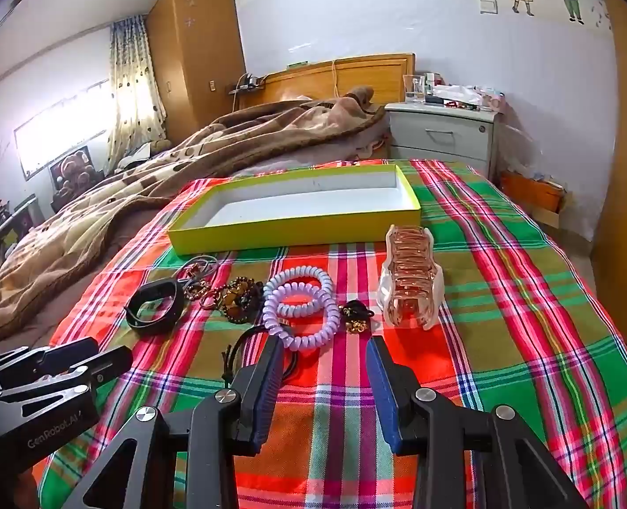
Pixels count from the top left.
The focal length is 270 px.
point (374, 177) depth (from camera): 36.8 cm
point (351, 317) depth from viewpoint: 17.8 cm
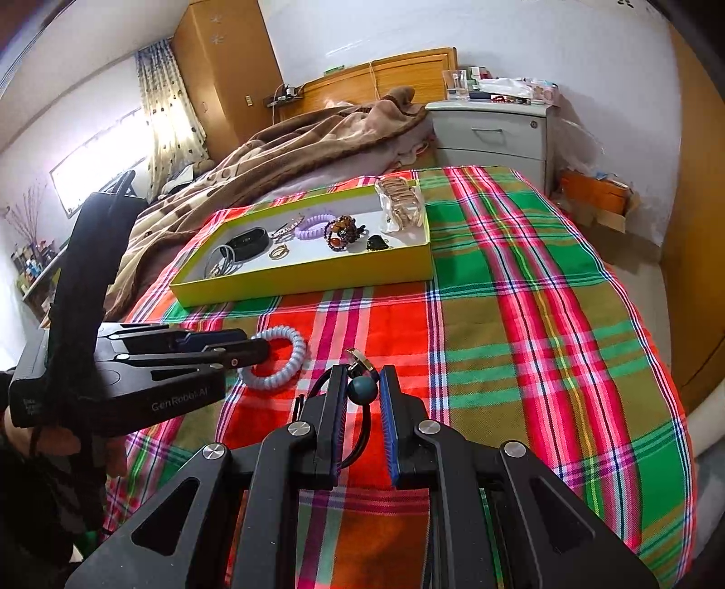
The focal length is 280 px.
point (295, 246) depth (from camera): 30.5 cm
point (542, 98) depth from viewpoint: 61.6 cm
